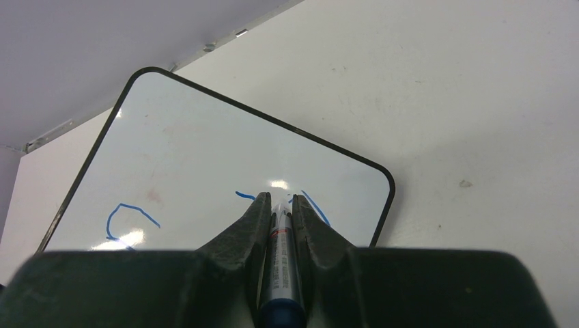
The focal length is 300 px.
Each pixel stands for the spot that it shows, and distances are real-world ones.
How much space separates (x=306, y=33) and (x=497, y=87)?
287 mm

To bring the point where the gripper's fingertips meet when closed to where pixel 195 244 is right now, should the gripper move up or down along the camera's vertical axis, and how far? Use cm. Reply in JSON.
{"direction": "down", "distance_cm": 6.0}

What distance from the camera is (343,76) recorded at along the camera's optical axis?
0.42 metres

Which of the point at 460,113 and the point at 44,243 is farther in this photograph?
the point at 460,113

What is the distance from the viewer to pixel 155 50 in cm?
60.7

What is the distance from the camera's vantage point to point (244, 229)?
9.4 cm

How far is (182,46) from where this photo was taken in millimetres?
608

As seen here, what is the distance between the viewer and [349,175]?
0.31m

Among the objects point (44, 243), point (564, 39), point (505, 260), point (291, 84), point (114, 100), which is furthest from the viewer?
point (114, 100)

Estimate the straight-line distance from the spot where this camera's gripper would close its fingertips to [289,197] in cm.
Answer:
15.0

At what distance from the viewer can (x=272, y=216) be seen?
12.6 cm

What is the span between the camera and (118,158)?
29.2 centimetres

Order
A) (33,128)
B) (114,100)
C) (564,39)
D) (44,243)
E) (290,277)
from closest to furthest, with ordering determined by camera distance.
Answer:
(290,277) → (44,243) → (564,39) → (114,100) → (33,128)

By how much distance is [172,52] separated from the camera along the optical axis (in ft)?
2.02

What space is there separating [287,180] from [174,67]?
1.550ft

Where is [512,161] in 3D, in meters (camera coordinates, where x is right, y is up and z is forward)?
(0.230, 0.002, 0.299)

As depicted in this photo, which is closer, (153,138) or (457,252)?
(457,252)

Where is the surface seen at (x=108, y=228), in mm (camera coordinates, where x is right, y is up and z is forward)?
(-173, -63, 284)

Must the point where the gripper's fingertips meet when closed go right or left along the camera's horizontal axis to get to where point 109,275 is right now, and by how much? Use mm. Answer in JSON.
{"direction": "left", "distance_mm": 16}

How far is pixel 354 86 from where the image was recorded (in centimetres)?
41.0

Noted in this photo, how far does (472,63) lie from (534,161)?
13.4 cm

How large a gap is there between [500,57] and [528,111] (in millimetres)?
75

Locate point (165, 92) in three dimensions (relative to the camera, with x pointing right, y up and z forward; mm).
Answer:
(-125, 73, 303)

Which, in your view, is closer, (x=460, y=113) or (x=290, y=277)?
(x=290, y=277)

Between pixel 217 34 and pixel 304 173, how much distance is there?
1.396 ft

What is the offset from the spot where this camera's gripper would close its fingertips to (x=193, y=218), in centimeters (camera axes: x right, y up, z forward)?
(-8.9, -3.5, 14.1)

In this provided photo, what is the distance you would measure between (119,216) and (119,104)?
11.2 centimetres
